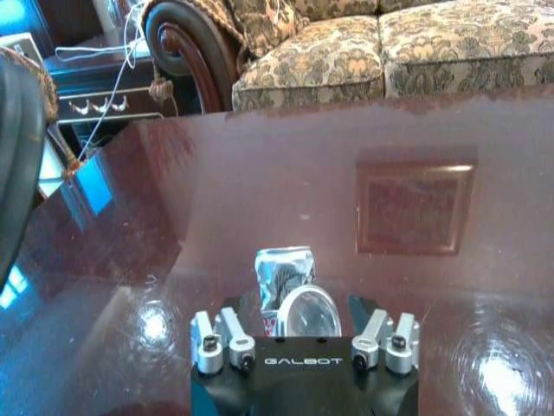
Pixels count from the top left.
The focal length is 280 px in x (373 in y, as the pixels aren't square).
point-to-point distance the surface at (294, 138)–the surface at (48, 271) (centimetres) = 39
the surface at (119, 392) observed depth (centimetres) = 23
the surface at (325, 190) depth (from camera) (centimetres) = 38
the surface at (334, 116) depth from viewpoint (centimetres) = 53
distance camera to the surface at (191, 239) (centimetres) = 36
